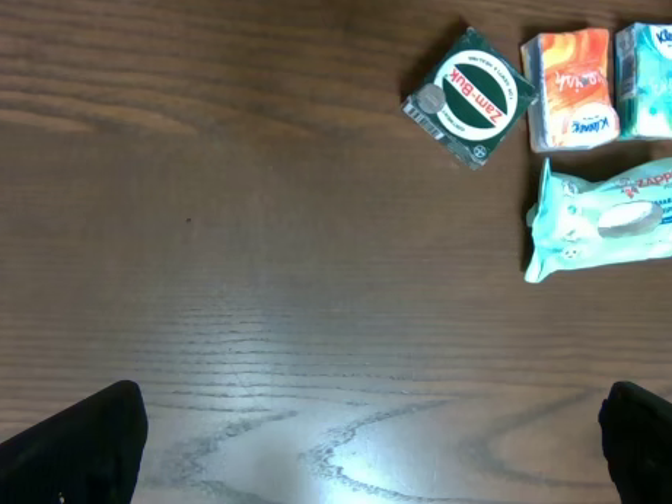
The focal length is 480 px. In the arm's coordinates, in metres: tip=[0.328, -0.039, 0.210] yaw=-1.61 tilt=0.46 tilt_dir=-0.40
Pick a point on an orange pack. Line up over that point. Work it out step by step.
Orange pack: pixel (564, 58)
Spot straight below the gripper: (308, 285)
Error right in the image ~ 0.156 m
Error up in the image ~ 0.146 m
Image right, in the arm's axes = (cos(yaw), sin(yaw)) = (cos(-1.61), sin(-1.61)) = (-0.039, -0.999)
Image up, in the arm's axes = (-sin(yaw), cos(yaw)) = (0.999, -0.039)
Move = error right * image right + error up * image up = 0.156 * (-0.039, -0.999) + 0.146 * (0.999, -0.039) = (0.140, -0.162) m
Target = tip + move = (0.328, -0.039) + (0.140, -0.162) = (0.468, -0.201) m
Distance to move = sqrt(0.140**2 + (-0.162)**2) = 0.214 m
Lined up before the move (within 0.02 m)? 0.214 >= 0.02, so no
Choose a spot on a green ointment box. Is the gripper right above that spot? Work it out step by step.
Green ointment box: pixel (474, 96)
Spot straight below the gripper: (308, 285)
Error right in the image ~ 0.099 m
Error up in the image ~ 0.121 m
Image right, in the arm's axes = (cos(yaw), sin(yaw)) = (cos(-1.61), sin(-1.61)) = (-0.039, -0.999)
Image up, in the arm's axes = (-sin(yaw), cos(yaw)) = (0.999, -0.039)
Move = error right * image right + error up * image up = 0.099 * (-0.039, -0.999) + 0.121 * (0.999, -0.039) = (0.117, -0.104) m
Target = tip + move = (0.328, -0.039) + (0.117, -0.104) = (0.445, -0.143) m
Distance to move = sqrt(0.117**2 + (-0.104)**2) = 0.157 m
Lined up (within 0.02 m)? 0.157 >= 0.02, so no
